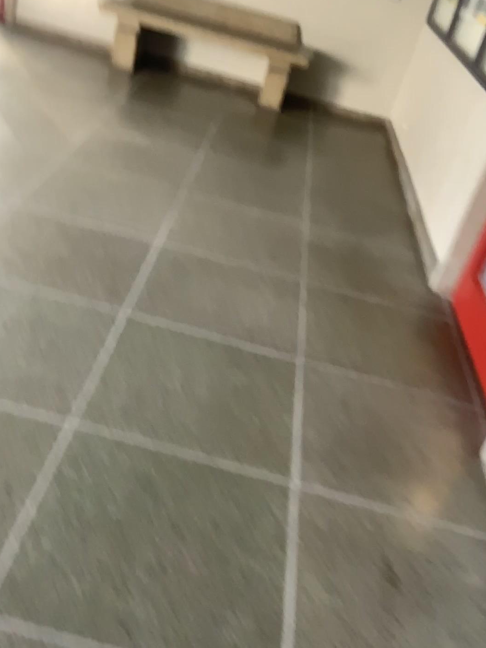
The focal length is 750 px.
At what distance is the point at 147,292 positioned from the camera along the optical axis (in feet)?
9.77

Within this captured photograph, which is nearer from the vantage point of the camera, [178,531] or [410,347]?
[178,531]

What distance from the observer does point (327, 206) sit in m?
4.37

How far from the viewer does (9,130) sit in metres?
4.20

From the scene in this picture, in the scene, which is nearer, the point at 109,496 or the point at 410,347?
the point at 109,496

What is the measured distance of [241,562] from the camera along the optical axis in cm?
195

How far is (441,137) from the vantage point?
4.46 m

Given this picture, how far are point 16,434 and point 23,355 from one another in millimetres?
389

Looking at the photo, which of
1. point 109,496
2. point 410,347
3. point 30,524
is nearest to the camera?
point 30,524

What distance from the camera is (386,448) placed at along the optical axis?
251 centimetres

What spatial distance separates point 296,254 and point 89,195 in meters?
1.07

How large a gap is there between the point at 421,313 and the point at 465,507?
1.27 meters

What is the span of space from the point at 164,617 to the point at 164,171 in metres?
2.92

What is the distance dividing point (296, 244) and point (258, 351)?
3.65 ft

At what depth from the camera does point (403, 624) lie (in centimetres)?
191

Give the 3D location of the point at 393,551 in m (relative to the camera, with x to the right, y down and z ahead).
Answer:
(0.42, 0.63, 2.12)

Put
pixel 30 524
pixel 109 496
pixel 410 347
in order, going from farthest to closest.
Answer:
pixel 410 347, pixel 109 496, pixel 30 524

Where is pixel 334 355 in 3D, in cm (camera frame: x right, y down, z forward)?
(36, 12, 294)

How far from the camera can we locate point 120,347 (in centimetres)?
260

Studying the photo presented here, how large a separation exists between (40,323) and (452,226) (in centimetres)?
220

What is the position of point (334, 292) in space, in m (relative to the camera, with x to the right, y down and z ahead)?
(0.42, -0.14, 3.42)

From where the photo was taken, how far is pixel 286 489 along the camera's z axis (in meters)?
2.22
